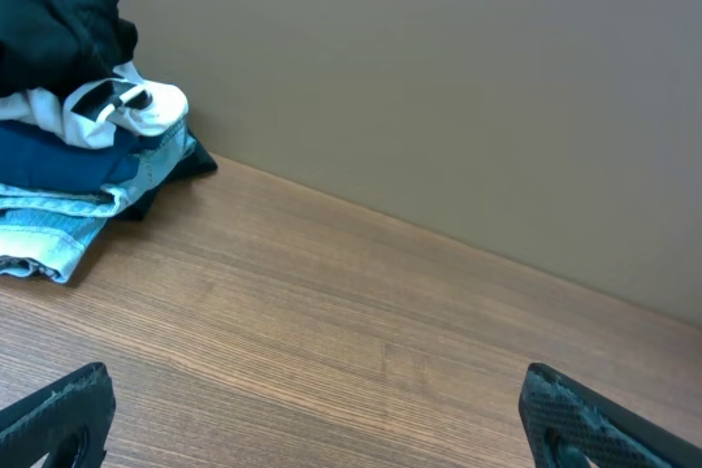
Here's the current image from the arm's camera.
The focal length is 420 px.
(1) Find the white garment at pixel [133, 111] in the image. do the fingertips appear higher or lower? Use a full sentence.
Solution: In the image, the fingertips appear lower than the white garment at pixel [133, 111].
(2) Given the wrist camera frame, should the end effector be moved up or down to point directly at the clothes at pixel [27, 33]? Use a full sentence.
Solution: To aim directly at the clothes at pixel [27, 33], the end effector must shift, in its own camera frame, up.
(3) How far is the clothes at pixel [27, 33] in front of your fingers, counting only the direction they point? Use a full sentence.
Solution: The axial distance from the jaws to the clothes at pixel [27, 33] is 23.2 centimeters.
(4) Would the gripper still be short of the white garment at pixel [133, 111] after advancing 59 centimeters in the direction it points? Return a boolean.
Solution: False
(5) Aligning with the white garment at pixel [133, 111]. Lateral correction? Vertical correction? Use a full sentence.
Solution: To center the white garment at pixel [133, 111] on the tool axis, the gripper moves 16.2 centimeters left and 0.9 centimeters up.
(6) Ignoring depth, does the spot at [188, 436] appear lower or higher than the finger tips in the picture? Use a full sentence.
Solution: The spot at [188, 436] is lower in the picture.
